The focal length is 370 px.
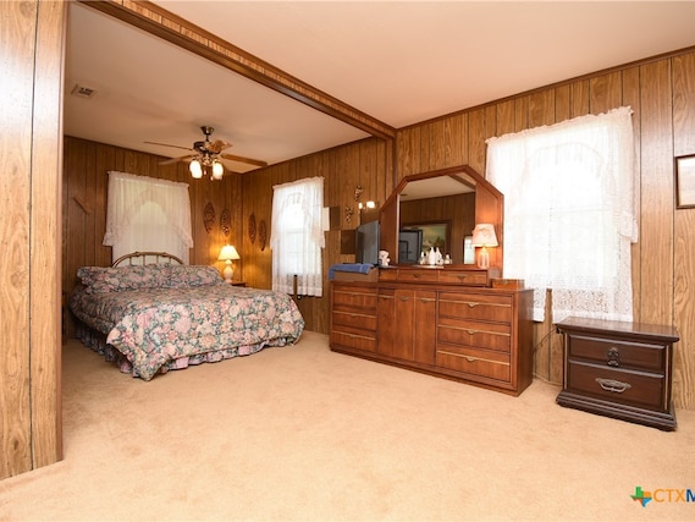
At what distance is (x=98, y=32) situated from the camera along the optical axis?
8.15ft

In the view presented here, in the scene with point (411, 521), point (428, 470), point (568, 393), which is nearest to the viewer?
point (411, 521)

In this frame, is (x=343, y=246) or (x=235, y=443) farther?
(x=343, y=246)

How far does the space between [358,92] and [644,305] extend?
2.88m

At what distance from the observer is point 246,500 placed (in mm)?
1566

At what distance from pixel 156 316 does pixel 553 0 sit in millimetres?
3700

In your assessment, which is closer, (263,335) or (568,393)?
(568,393)

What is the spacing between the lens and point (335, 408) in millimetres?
2527

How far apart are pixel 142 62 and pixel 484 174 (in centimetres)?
309

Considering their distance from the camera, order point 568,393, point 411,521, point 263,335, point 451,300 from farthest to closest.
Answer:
point 263,335 → point 451,300 → point 568,393 → point 411,521

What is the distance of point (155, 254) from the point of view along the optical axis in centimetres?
530

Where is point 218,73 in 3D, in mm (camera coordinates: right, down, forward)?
(-1076, -1551, 3063)

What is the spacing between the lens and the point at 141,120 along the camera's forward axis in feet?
13.4

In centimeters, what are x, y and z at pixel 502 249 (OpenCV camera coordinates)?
(143, -10, 343)

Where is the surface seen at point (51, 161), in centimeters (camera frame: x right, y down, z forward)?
(-144, -48, 180)

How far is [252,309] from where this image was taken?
3.99 metres

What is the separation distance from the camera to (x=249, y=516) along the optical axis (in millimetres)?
1467

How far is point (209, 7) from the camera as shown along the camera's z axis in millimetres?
2246

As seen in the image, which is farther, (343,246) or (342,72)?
(343,246)

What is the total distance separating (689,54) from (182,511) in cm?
411

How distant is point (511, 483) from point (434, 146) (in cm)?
317

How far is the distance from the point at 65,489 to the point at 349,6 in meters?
2.89

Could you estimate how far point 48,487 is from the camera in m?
1.63
